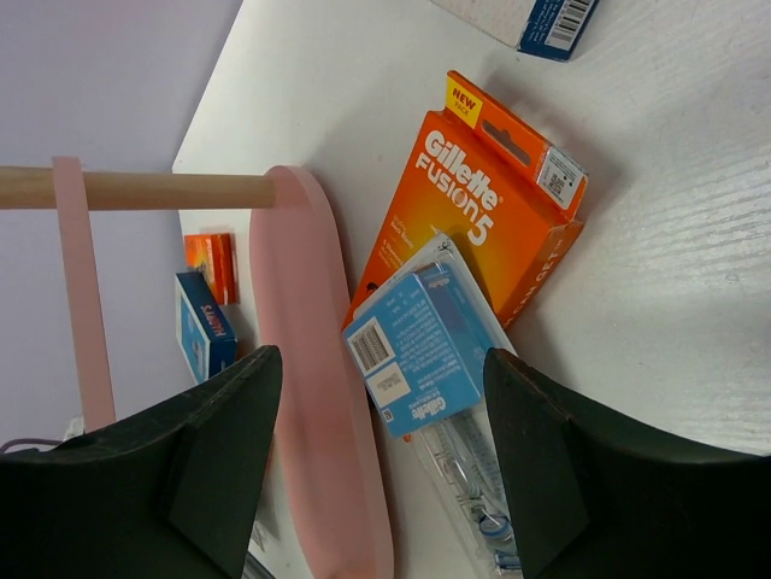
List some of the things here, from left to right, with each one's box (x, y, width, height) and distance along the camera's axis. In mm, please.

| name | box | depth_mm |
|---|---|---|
| pink wooden rack | [0, 157, 394, 422] | 393 |
| blue box | [176, 271, 61, 113] | 601 |
| small orange box | [184, 234, 55, 71] | 654 |
| orange Gillette razor box | [345, 71, 242, 256] | 227 |
| blue box | [345, 263, 149, 174] | 239 |
| clear plastic package | [354, 234, 168, 345] | 244 |
| blue box | [517, 0, 82, 62] | 189 |

